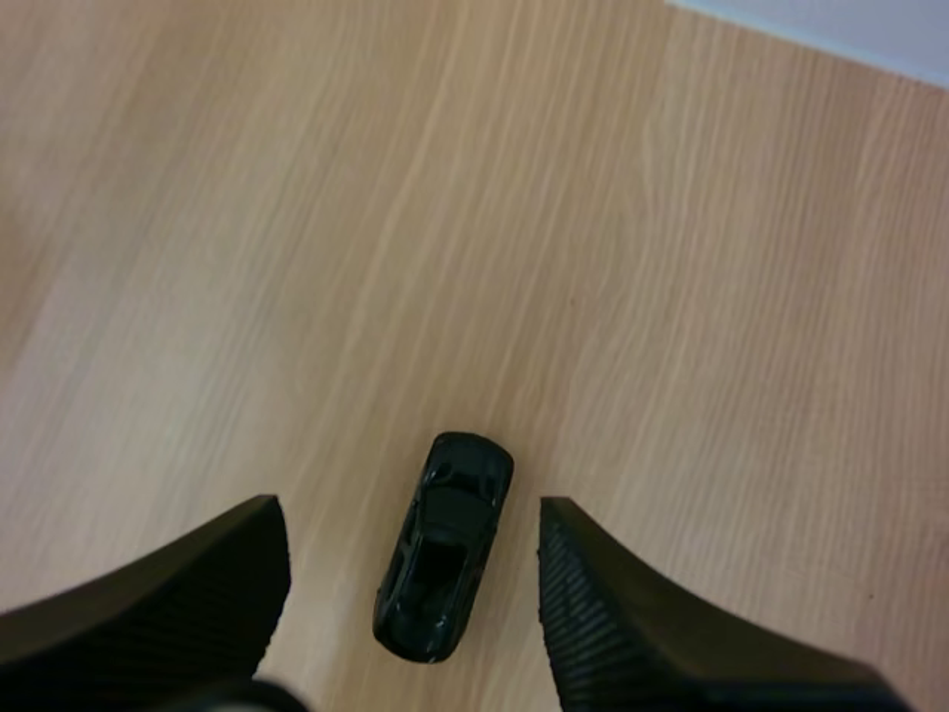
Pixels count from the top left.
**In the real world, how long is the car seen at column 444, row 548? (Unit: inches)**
~2.7 inches

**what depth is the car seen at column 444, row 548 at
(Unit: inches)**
~6.5 inches

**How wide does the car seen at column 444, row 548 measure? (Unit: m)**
~0.026 meters

